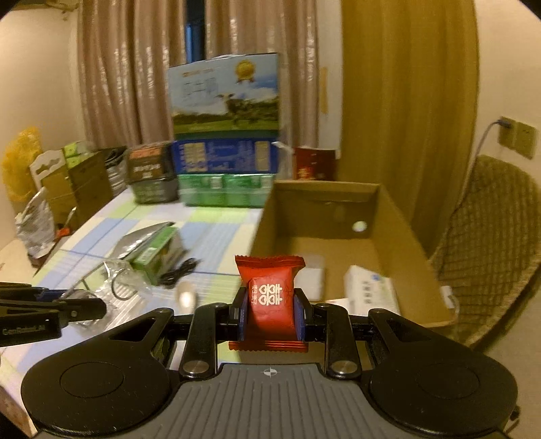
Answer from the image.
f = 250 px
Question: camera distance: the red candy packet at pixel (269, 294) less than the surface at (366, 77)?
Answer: Yes

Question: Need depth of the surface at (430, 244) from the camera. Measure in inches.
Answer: 35.1

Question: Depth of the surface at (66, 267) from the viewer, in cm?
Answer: 46.5

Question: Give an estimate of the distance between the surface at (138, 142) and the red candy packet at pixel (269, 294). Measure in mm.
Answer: 1838

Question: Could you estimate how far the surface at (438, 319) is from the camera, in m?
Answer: 0.210

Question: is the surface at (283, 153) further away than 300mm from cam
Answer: Yes

